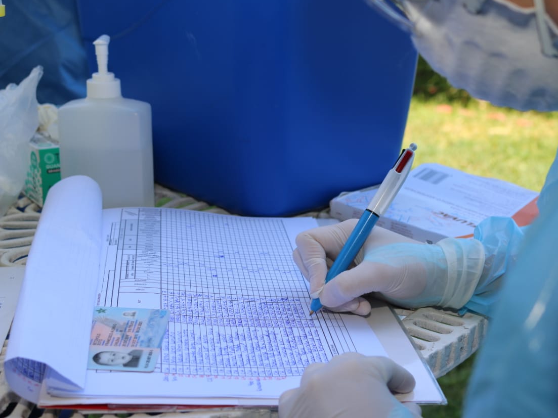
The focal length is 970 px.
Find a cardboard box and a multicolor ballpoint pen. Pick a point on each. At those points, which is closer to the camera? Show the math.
Cardboard box: at (441, 204), depth ≈ 89.2 cm
Multicolor ballpoint pen: at (371, 217), depth ≈ 72.9 cm
Compare the depths: 72.9 < 89.2
Closer: multicolor ballpoint pen
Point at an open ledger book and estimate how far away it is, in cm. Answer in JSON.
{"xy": [202, 302], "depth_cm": 68.7}
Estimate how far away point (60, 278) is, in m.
0.647
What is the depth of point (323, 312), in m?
0.702
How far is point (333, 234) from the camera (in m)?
0.752
